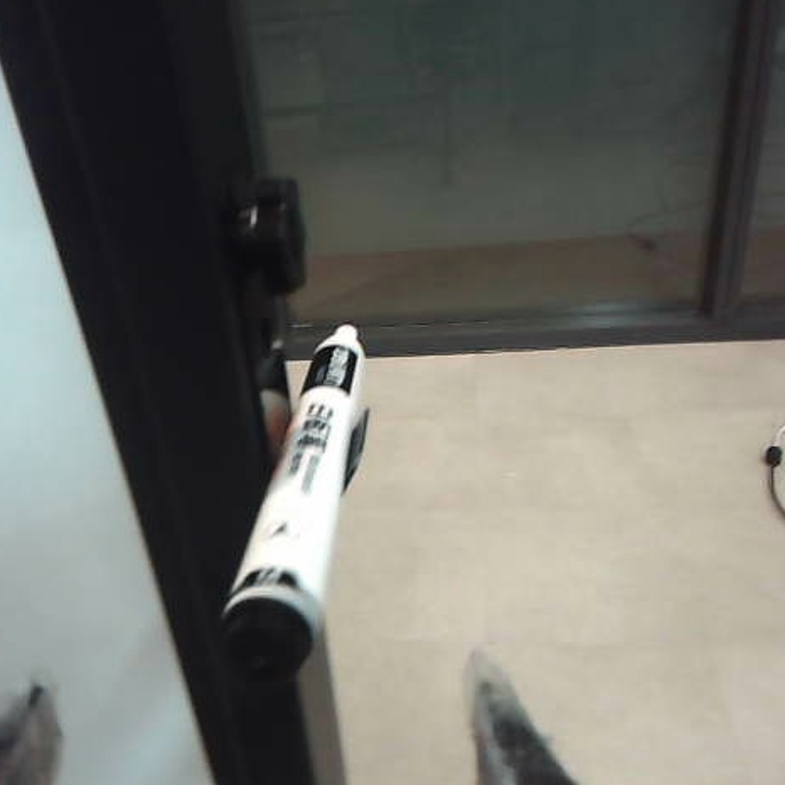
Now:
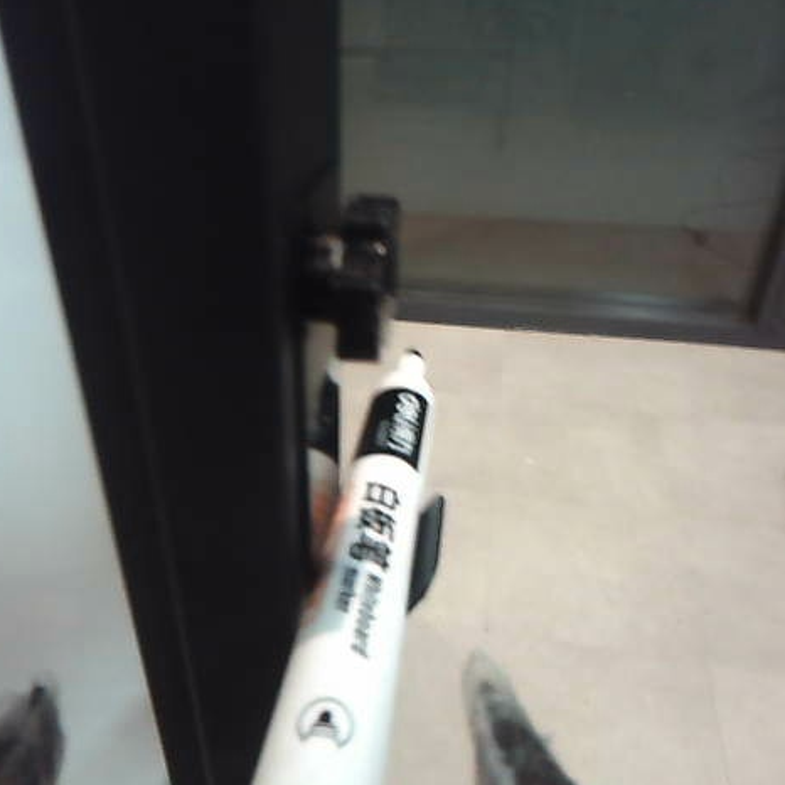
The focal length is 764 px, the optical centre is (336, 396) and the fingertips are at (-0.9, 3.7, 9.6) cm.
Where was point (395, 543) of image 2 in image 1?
[329, 439]
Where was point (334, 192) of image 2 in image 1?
[249, 176]
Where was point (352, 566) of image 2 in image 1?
[299, 453]
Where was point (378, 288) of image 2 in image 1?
[283, 236]
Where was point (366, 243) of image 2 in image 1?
[274, 207]
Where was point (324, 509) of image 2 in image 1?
[278, 427]
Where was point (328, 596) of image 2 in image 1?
[282, 470]
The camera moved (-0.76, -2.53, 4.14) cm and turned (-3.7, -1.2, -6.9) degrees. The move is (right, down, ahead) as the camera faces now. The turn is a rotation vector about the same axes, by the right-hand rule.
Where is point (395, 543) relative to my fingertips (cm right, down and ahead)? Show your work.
Match in image 1: (329, 439)
Lens distortion: small
With the camera's turn undone = (329, 439) rotated by (3.7, 1.2, 6.9) degrees = (343, 390)
Disparity in y = 390 − 543 = -153 px
Pixels from centre = 390 − 396 = -6 px
Depth = (focal length × move down − pixels from centre × move ahead) / disparity = (764 × (-2.53) − (-6) × 4.14) / (-153) = (-1932.92 − (-24.84)) / (-153) = -1908.08 / (-153) = 12.5 cm
Right of the camera = (x − centre x) × depth / focal length = (395 − 336) × 12.5 / 764 = 1.0 cm
Down from the camera = (y − centre y) × depth / focal length = (543 − 396) × 12.5 / 764 = 2.4 cm
Offset = (right, down, depth) − fingertips = (1.0, 2.4, 12.5) − (-0.9, 3.7, 9.6) = (1.9, -1.3, 2.9) cm
Would closing now pinch that exact spot? no
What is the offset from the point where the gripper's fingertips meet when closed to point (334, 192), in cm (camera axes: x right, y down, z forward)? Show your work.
Match in image 1: (249, 176)
Lens distortion: small
With the camera's turn undone = (249, 176) rotated by (3.7, 1.2, 6.9) degrees = (294, 114)
Disparity in y = 114 − 192 = -78 px
Pixels from centre = 114 − 396 = -282 px
Depth = (focal length × move down − pixels from centre × move ahead) / disparity = (764 × (-2.53) − (-282) × 4.14) / (-78) = (-1932.92 − (-1167.48)) / (-78) = -765.44 / (-78) = 9.8 cm
Right of the camera = (x − centre x) × depth / focal length = (334 − 336) × 9.8 / 764 = 0.0 cm
Down from the camera = (y − centre y) × depth / focal length = (192 − 396) × 9.8 / 764 = -2.6 cm
Offset = (right, down, depth) − fingertips = (0.0, -2.6, 9.8) − (-0.9, 3.7, 9.6) = (0.9, -6.3, 0.2) cm
Would closing now pinch that exact spot? no
